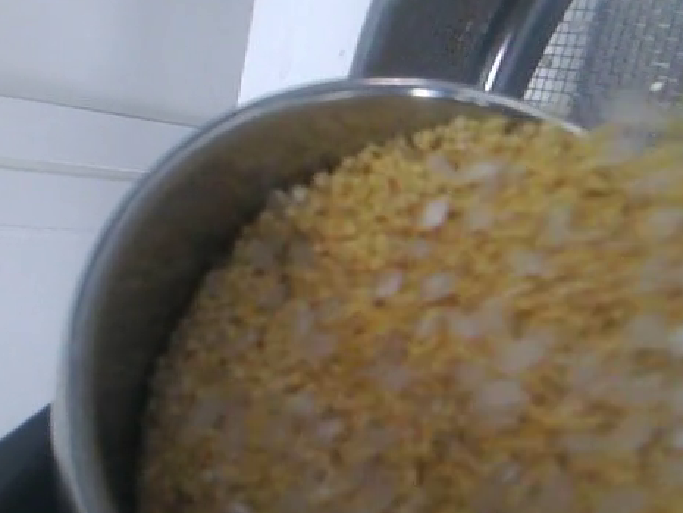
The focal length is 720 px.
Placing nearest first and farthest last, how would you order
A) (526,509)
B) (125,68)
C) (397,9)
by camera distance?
(526,509) < (397,9) < (125,68)

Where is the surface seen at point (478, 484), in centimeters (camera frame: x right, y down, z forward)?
(1.5, 2.4, 7.8)

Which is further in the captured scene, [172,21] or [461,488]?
[172,21]

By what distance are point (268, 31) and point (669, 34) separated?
0.671ft

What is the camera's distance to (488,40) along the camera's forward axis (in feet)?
0.53

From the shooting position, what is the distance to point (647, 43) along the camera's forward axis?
148 mm

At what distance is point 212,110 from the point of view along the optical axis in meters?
0.74

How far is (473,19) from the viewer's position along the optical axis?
0.16 metres

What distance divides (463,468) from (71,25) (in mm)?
665

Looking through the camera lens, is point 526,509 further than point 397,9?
No

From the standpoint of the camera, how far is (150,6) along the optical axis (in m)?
0.67

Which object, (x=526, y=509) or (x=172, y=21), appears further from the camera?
(x=172, y=21)

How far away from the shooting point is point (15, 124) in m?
0.65

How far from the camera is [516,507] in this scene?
73 mm

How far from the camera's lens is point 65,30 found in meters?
0.65

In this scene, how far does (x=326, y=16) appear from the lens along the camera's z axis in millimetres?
280

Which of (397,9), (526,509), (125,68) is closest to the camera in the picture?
(526,509)

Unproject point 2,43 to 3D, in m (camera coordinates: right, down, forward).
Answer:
(-0.292, -0.184, 0.627)

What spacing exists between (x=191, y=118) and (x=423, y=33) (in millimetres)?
608

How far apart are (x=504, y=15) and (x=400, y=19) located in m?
0.03

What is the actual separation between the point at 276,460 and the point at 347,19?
21.9 centimetres

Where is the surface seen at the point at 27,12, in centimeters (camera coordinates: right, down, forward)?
(-27.2, -21.1, 62.7)

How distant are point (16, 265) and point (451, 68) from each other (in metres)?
0.63
